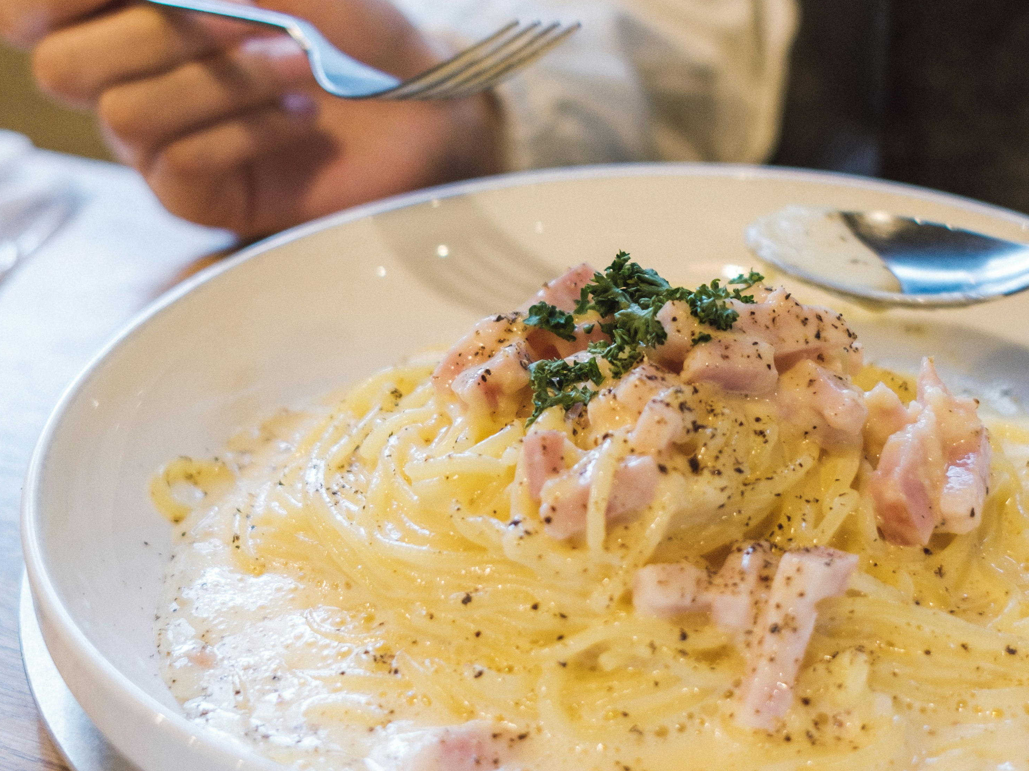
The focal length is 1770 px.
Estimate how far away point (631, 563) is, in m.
0.320
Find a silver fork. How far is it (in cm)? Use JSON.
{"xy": [381, 82], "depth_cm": 43.2}
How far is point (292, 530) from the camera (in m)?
0.345
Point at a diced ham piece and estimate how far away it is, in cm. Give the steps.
Pixel: (932, 465)
Opposite edges: (914, 544), (948, 389)
Size in the image = sqrt((948 - 914)**2 + (544 - 389)**2) = 159 px
True size ~ 3.0 cm
Depth = focal length * true size / size in the image = 1770 * 3.0 / 159 = 33.4 cm
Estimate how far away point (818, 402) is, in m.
0.344
